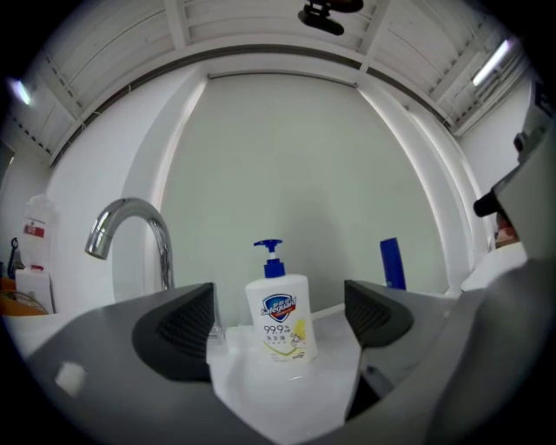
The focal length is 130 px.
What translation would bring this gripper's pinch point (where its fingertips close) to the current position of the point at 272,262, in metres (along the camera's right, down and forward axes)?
(-0.020, 0.009, 0.078)

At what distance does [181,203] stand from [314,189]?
0.511 meters

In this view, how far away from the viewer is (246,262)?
0.387 meters

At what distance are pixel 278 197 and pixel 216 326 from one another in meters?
0.403

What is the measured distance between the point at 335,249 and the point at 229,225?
37.0cm

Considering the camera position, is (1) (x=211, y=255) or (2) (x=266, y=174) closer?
(1) (x=211, y=255)

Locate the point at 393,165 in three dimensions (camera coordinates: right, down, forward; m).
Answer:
(0.695, -0.338, 0.618)

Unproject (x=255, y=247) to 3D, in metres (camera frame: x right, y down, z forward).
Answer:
(-0.078, 0.084, 0.403)

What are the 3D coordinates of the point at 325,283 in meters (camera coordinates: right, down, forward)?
(0.147, 0.208, 0.393)

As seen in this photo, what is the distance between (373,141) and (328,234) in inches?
29.01

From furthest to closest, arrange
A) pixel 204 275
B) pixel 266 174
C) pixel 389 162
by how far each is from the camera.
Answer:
pixel 389 162
pixel 266 174
pixel 204 275

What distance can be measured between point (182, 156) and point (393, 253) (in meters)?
0.778

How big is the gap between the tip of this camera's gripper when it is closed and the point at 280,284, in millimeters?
65

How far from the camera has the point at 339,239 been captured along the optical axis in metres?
0.444

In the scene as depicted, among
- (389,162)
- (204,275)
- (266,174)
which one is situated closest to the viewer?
(204,275)

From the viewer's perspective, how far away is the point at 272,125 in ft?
1.902

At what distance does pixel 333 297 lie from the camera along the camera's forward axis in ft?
1.249

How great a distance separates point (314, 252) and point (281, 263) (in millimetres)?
257

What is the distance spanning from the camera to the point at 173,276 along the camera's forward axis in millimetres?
173

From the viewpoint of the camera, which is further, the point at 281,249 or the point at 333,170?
the point at 333,170

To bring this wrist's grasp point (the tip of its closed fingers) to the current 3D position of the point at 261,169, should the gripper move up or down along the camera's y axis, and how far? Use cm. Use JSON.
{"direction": "up", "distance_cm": 25.6}

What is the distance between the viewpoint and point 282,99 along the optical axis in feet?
2.226

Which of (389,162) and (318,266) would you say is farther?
(389,162)

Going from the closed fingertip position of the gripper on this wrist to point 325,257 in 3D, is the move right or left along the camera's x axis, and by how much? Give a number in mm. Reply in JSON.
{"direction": "right", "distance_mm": 143}

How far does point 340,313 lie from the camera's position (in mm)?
230

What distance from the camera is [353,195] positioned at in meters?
0.506

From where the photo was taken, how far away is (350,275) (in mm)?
410
